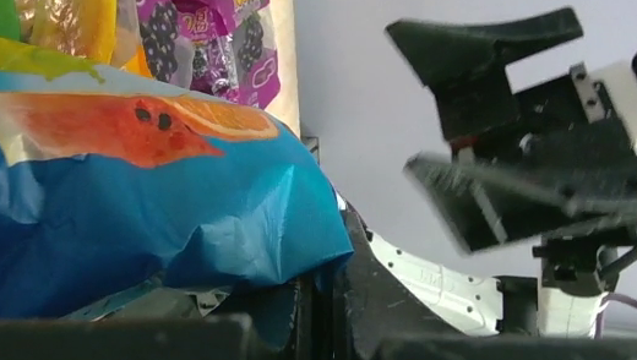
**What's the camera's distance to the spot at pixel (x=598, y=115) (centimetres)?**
around 30.6 cm

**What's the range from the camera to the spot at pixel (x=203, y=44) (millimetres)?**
around 440 mm

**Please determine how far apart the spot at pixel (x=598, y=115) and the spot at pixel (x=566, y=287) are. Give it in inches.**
around 6.7 in

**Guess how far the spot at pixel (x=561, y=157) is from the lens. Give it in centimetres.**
around 29.7 cm

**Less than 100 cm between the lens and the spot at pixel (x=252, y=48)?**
yes

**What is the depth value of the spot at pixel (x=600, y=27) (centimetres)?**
around 68.9 cm

